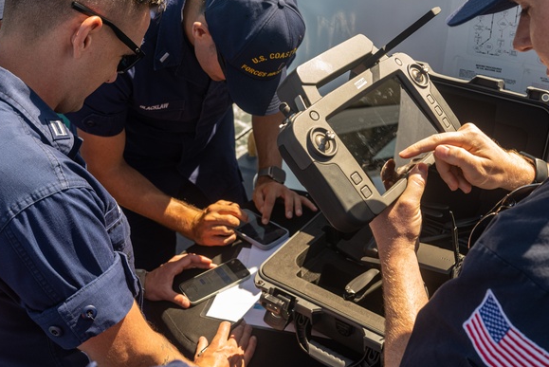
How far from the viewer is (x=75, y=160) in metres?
1.34

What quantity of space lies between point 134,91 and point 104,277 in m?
1.09

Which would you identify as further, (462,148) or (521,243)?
(462,148)

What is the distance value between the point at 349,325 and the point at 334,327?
65 mm

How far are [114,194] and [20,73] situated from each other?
92 centimetres

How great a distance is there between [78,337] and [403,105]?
36.4 inches

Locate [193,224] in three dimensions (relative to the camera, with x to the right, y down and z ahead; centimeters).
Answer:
(-28, 14, 203)

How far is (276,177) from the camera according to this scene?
2191mm

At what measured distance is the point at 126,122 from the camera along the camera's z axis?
7.55 feet

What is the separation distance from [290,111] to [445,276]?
0.57m

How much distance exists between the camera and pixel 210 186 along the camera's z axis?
2580 millimetres

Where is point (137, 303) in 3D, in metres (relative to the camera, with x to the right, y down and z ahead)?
(-0.33, 0.29, 1.44)

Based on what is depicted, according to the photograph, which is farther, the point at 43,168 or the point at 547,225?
the point at 43,168

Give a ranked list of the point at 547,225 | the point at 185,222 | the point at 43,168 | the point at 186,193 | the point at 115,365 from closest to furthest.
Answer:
the point at 547,225
the point at 43,168
the point at 115,365
the point at 185,222
the point at 186,193

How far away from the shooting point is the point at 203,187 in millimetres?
2559

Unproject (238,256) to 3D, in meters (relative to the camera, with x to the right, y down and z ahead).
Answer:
(-0.11, 0.22, 1.82)

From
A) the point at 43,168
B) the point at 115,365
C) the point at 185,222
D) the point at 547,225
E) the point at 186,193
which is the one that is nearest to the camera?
the point at 547,225

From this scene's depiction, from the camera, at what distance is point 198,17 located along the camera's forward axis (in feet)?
6.55

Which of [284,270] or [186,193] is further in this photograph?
[186,193]

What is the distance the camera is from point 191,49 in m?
2.09

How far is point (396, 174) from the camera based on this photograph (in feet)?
4.48

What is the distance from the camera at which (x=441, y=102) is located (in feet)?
4.86

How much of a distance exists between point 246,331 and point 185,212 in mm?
735
